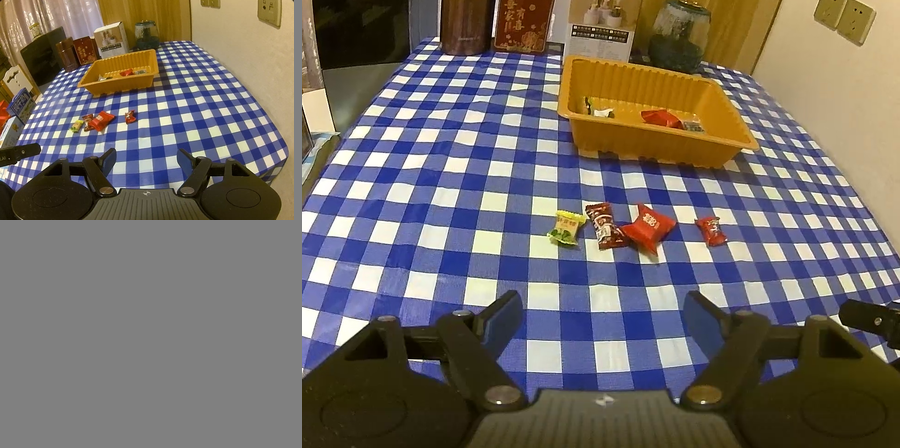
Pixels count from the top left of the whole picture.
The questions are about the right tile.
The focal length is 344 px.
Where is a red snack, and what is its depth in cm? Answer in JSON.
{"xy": [658, 116], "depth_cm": 49.9}
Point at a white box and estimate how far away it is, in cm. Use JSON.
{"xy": [605, 21], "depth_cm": 58.0}
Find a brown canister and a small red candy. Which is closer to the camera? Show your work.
Brown canister: pixel (469, 14), depth ≈ 54.4 cm
Small red candy: pixel (711, 231), depth ≈ 36.7 cm
Depths: 36.7 < 54.4
Closer: small red candy
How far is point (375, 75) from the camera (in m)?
0.741
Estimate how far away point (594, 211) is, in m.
0.355
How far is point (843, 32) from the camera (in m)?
0.517
